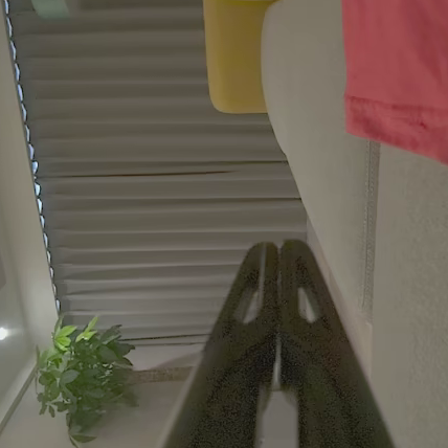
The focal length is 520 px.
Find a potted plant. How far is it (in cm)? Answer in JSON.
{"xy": [85, 385], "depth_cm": 352.0}
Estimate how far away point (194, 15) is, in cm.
365.0
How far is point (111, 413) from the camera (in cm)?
365.6
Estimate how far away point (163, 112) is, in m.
3.860
